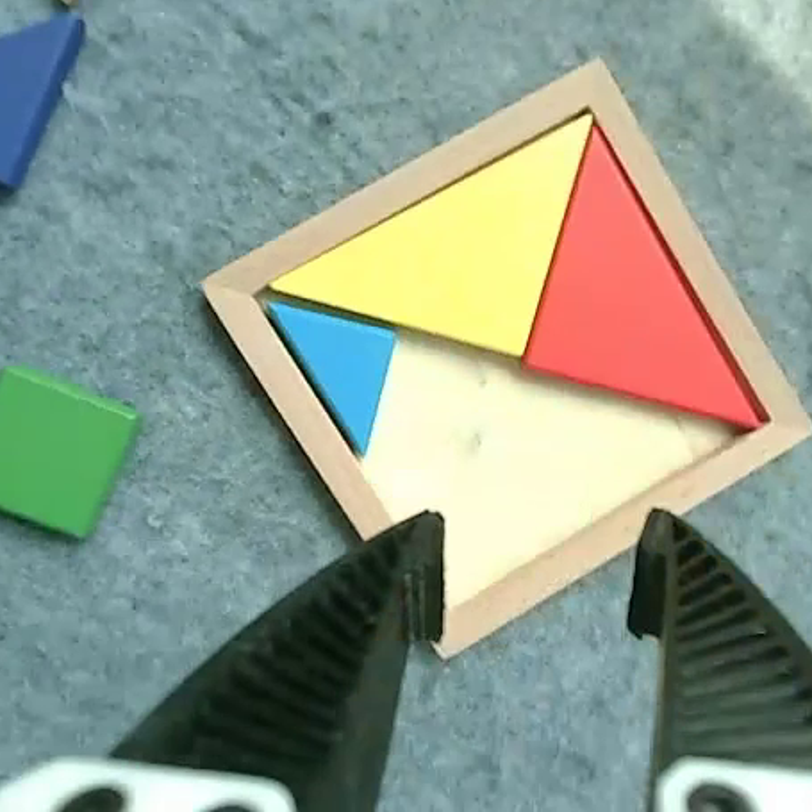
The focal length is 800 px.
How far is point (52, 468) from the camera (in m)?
0.199
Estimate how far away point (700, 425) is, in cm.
22.4
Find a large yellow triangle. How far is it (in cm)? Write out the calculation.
Pixel: (445, 250)
Opposite edges: (428, 198), (514, 358)
Apparent span = sqrt((514 - 428)^2 + (358 - 198)^2) = 182 px
Real span: about 4.7 cm
Depth = focal length * real span / apparent span = 800 * 4.7 / 182 = 20.7 cm
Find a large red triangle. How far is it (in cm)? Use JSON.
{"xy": [632, 302], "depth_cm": 21.5}
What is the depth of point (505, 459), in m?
0.220
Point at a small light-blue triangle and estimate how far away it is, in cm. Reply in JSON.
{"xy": [338, 361], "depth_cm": 20.8}
